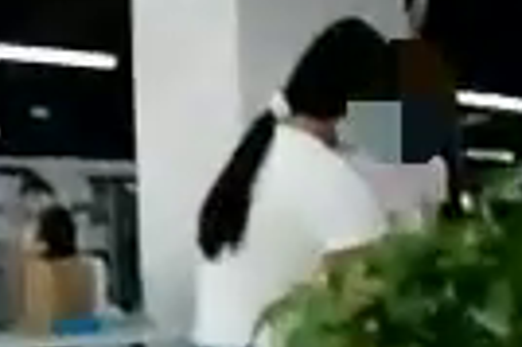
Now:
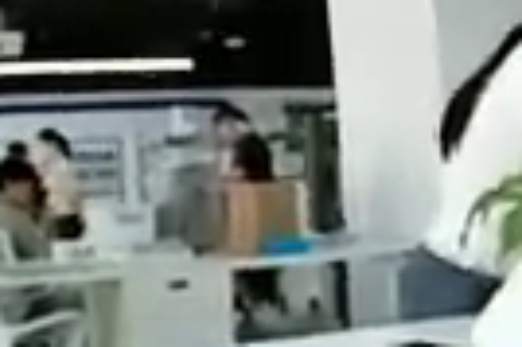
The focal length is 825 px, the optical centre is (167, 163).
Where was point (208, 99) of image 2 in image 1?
[11, 167]
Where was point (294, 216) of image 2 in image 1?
[90, 294]
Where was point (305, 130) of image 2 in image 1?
[109, 202]
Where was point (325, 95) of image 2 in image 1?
[127, 168]
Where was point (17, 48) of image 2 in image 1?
out of view
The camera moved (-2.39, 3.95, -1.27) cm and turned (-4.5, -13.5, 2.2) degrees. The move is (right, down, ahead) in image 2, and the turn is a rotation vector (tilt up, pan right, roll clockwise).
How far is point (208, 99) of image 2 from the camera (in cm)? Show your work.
In image 1: (11, 167)
Lens distortion: small
Corrected for the turn = (11, 167) rotated by (4.5, 13.5, -2.2) degrees = (206, 104)
Shift in y = 104 − 99 = 5 px, too small to triangulate
Estimated depth ≈ 501.8 cm
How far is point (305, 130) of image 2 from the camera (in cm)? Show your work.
In image 1: (109, 202)
Lens distortion: small
Corrected for the turn = (109, 202) rotated by (4.5, 13.5, -2.2) degrees = (305, 135)
Shift in y = 135 − 130 = 5 px, too small to triangulate
Estimated depth ≈ 480.7 cm
